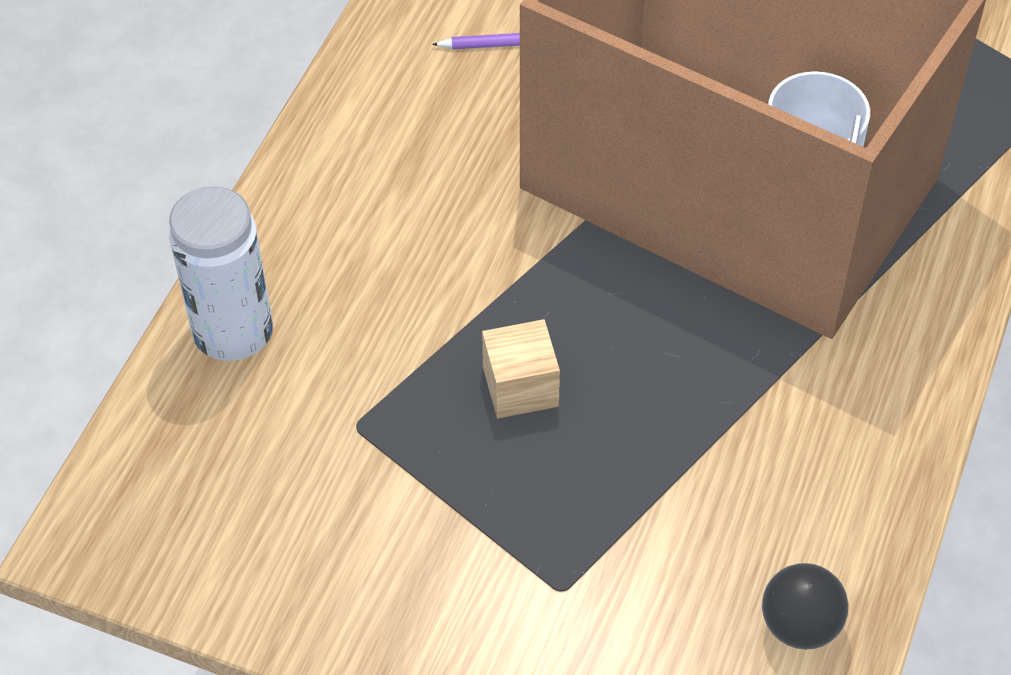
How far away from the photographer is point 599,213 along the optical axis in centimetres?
162.4

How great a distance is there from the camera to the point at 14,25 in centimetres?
277.2

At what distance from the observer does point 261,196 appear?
1662 millimetres

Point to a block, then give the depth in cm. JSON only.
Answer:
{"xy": [520, 368], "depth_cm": 149.2}

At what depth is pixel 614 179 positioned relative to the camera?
62.07 inches

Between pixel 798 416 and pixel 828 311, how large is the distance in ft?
0.292

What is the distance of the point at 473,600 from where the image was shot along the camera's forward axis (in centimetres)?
143.5

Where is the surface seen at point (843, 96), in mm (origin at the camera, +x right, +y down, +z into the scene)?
(281, -201, 1606)

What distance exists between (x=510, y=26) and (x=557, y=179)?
222 mm

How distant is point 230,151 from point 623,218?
44.78 inches

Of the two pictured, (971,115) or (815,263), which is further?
(971,115)

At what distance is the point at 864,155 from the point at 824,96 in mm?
234

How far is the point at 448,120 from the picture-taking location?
1.711m

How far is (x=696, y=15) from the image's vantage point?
5.484ft

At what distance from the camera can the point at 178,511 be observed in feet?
4.858

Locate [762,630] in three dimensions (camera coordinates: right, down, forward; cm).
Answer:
(18.9, 21.5, 142.0)

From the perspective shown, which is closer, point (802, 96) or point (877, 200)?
point (877, 200)
